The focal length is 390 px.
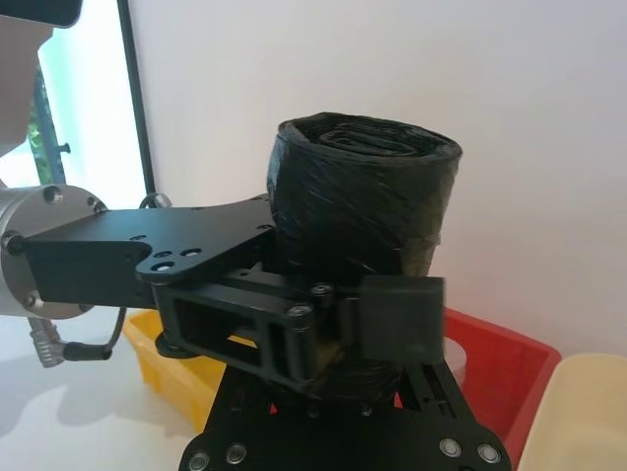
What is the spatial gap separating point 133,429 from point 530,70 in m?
0.495

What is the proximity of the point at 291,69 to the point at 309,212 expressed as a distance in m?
0.496

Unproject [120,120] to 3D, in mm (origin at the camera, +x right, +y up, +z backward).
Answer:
(-486, 288, -971)

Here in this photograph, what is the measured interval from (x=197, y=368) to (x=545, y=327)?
382 millimetres

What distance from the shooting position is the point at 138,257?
0.126 meters

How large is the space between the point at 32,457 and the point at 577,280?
0.531m

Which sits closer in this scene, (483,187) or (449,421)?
(449,421)

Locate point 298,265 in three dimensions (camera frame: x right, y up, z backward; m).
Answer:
(-0.004, -0.008, -0.101)

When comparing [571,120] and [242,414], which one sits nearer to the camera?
[242,414]

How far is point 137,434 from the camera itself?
353 mm

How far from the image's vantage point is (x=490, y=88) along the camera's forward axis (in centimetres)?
37.9

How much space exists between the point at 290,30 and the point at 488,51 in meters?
0.266

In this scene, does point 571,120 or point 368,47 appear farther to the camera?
point 368,47

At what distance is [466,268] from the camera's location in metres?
0.452

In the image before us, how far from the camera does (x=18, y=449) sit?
1.134 feet

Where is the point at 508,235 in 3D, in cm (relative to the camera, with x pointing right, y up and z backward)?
(20.8, 0.0, -41.1)

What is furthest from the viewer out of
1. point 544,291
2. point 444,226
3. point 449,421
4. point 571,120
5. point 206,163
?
point 206,163

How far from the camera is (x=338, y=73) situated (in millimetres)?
487

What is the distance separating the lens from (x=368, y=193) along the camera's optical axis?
0.086 m

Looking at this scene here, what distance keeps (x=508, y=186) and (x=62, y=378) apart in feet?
1.702

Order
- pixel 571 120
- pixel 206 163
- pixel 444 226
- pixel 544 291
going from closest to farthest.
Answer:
pixel 571 120, pixel 544 291, pixel 444 226, pixel 206 163

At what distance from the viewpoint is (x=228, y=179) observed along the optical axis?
2.312ft

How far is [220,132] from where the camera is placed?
0.678 metres
